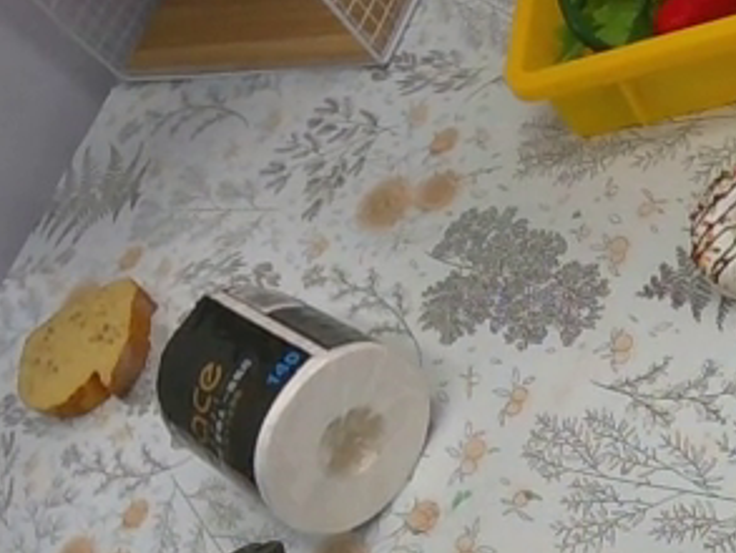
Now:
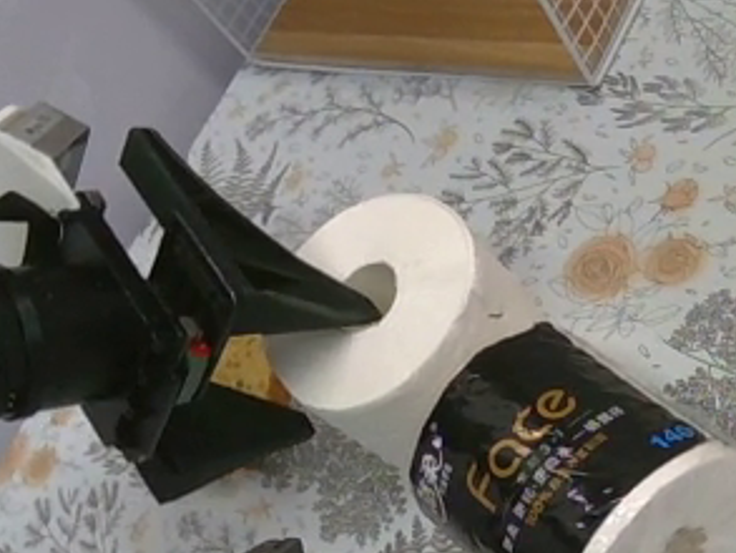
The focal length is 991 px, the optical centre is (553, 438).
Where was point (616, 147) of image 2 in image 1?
[399, 110]
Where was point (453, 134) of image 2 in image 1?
[277, 117]
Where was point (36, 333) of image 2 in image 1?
moved
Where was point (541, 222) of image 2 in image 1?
[342, 176]
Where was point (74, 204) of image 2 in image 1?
moved
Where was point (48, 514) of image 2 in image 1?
out of view
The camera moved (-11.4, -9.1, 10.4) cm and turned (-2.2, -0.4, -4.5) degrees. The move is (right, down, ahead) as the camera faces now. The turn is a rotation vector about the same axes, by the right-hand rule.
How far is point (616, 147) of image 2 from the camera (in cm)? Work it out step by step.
Match in image 1: (399, 110)
Lens distortion: small
Corrected for the turn = (399, 110) rotated by (2.2, 0.4, 4.5) degrees = (432, 57)
Shift in x = 432 - 616 = -184 px
Pixels from centre = 432 - 553 = -121 px
Depth = (focal length * move right - pixels from centre * move ahead) / shift = (991 * (-11.4) - (-121) * 10.4) / (-184) = (-11297.4 - (-1258.4)) / (-184) = -10039 / (-184) = 54.6 cm
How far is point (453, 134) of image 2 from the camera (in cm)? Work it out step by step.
Match in image 1: (277, 117)
Lens distortion: small
Corrected for the turn = (277, 117) rotated by (2.2, 0.4, 4.5) degrees = (309, 54)
Shift in x = 309 - 453 = -144 px
Pixels from centre = 309 - 553 = -244 px
Depth = (focal length * move right - pixels from centre * move ahead) / shift = (991 * (-11.4) - (-244) * 10.4) / (-144) = (-11297.4 - (-2537.6)) / (-144) = -8759.8 / (-144) = 60.8 cm
